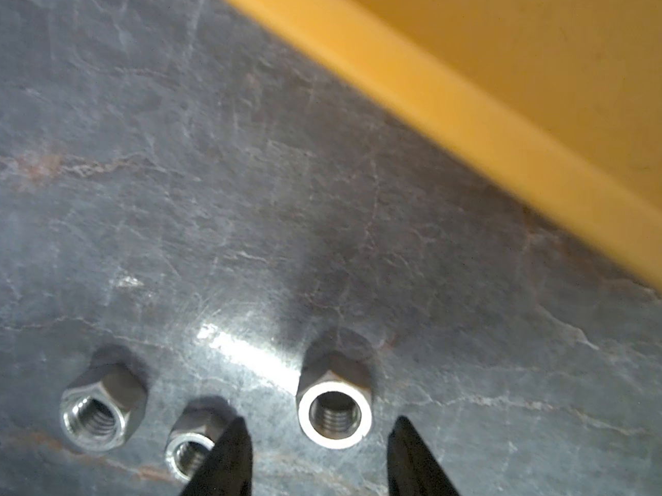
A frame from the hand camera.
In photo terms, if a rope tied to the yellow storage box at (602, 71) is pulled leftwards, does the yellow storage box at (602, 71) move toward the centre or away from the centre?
toward the centre

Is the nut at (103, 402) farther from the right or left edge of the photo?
right

